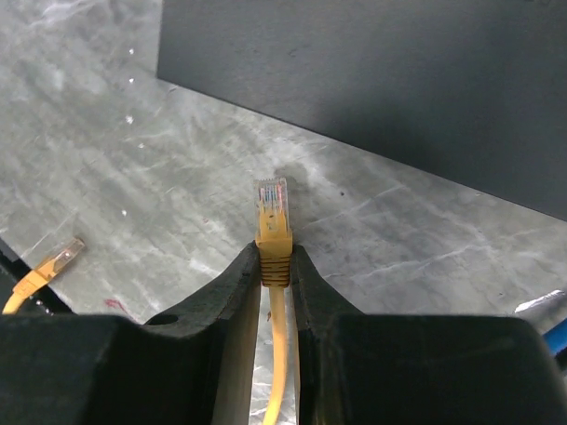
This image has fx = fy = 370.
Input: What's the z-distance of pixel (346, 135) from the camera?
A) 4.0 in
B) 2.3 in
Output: A) 4.0 in
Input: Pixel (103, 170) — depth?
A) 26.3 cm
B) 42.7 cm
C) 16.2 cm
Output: C) 16.2 cm
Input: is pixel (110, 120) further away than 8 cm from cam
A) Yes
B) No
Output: A) Yes
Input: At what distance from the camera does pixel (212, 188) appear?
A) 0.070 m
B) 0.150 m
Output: B) 0.150 m
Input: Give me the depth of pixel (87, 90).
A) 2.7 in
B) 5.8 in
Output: B) 5.8 in
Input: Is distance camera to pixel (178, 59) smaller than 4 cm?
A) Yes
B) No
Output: B) No
